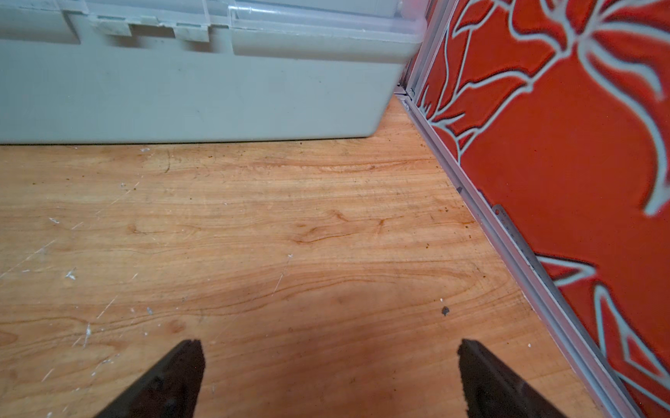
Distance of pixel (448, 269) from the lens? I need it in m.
0.222 m.
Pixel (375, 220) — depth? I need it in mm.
245 mm.
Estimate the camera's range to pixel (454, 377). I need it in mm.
169 mm.
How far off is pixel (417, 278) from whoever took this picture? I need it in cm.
21.2 cm.
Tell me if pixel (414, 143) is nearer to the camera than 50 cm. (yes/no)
Yes.
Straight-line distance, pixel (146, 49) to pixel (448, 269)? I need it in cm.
28.1 cm.
